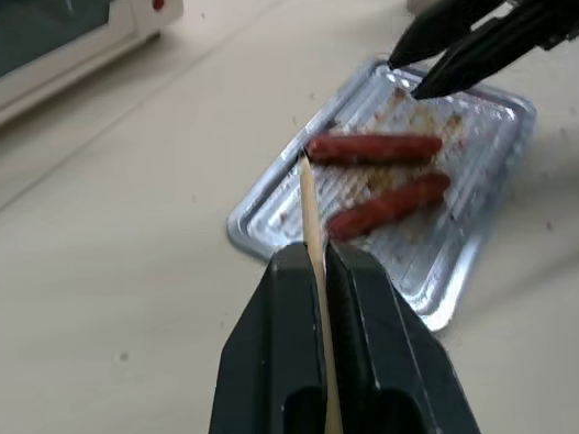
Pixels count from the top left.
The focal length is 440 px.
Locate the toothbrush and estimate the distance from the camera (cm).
I don't see the toothbrush anywhere in the frame.
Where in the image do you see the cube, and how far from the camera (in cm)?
There isn't a cube in this view.
